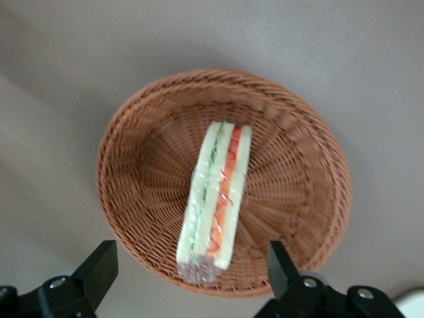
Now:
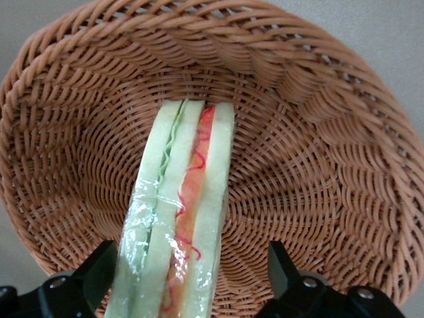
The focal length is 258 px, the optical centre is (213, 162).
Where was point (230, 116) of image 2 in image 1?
[250, 133]
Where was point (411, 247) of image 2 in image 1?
[341, 210]
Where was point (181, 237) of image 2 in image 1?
[223, 193]
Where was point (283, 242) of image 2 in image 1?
[272, 216]
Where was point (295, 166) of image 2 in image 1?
[282, 165]
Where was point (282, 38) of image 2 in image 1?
[281, 99]
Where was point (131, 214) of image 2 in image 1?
[196, 180]
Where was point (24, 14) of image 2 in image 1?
[127, 62]
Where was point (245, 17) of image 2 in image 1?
[265, 88]
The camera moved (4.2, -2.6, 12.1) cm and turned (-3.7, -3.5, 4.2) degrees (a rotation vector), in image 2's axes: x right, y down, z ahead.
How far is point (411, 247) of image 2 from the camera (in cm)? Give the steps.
Same point in image 1: (341, 210)
Lens distortion: small
With the camera's turn undone = (341, 210) rotated by (3.7, 3.5, -4.2) degrees = (363, 184)
Parallax in y = 184 − 247 = -63 px
Pixels from centre = 184 − 162 = 22 px
Depth = (focal length × move down − pixels from centre × move ahead) / parallax = (258 × (-2.6) − 22 × 12.1) / (-63) = (-670.8 − 266.2) / (-63) = -937 / (-63) = 14.9 cm
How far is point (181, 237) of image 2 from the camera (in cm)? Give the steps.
Same point in image 1: (223, 193)
Lens distortion: small
With the camera's turn undone = (223, 193) rotated by (3.7, 3.5, -4.2) degrees = (240, 175)
Parallax in y = 175 − 237 = -62 px
Pixels from centre = 175 − 162 = 13 px
Depth = (focal length × move down − pixels from centre × move ahead) / parallax = (258 × (-2.6) − 13 × 12.1) / (-62) = (-670.8 − 157.3) / (-62) = -828.1 / (-62) = 13.4 cm
